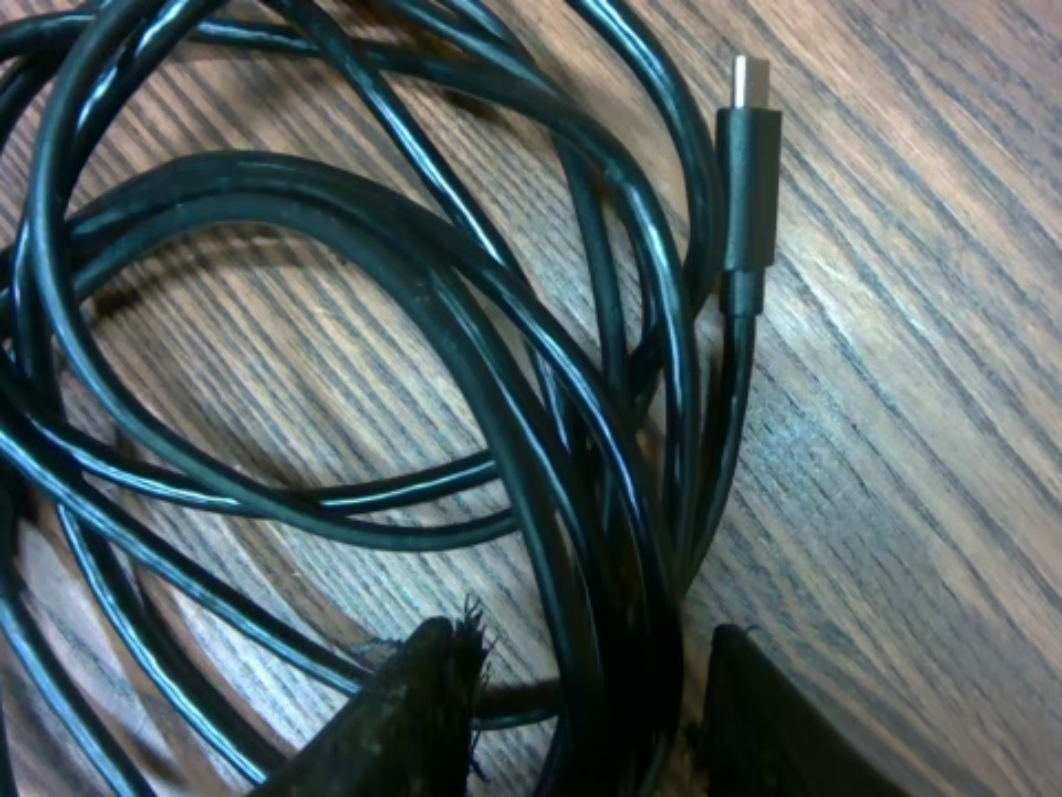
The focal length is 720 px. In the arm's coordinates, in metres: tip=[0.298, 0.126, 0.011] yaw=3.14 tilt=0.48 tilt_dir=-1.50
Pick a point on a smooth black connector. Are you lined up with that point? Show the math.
Smooth black connector: pixel (748, 122)
Spot straight below the gripper: (596, 658)
Offset right in the picture ≈ 0.022 m
Offset up in the picture ≈ 0.075 m
Picture right, in the arm's axes = (cos(yaw), sin(yaw)) = (cos(3.14), sin(3.14)) = (-1.000, 0.002)
Picture up, in the arm's axes = (-sin(yaw), cos(yaw)) = (-0.002, -1.000)
Move = offset right * picture right + offset up * picture up = 0.022 * (-1.000, 0.002) + 0.075 * (-0.002, -1.000) = (-0.022, -0.075) m
Goal = tip + move = (0.298, 0.126) + (-0.022, -0.075) = (0.276, 0.051) m
Length of the move = sqrt((-0.022)^2 + (-0.075)^2) = 0.078 m
Lined up (within 0.02 m)? 0.078 >= 0.02, so no
